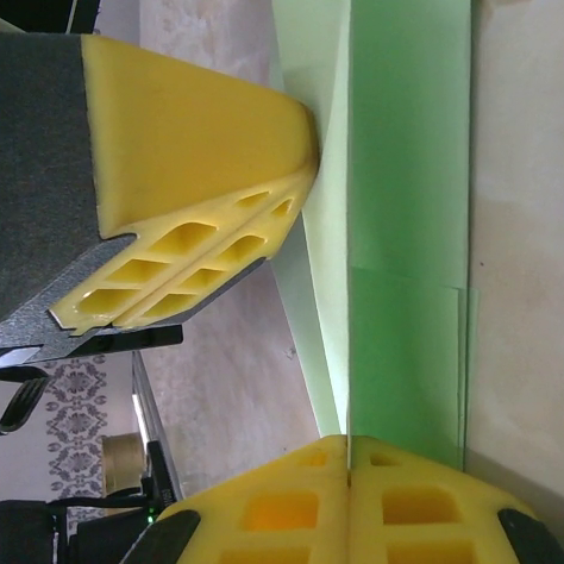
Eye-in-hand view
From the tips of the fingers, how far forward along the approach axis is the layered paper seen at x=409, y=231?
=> approximately 0.6 inches
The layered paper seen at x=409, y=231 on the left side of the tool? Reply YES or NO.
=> NO
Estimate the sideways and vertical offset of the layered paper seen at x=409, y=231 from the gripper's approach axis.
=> right: 0.5 inches / up: 1.7 inches
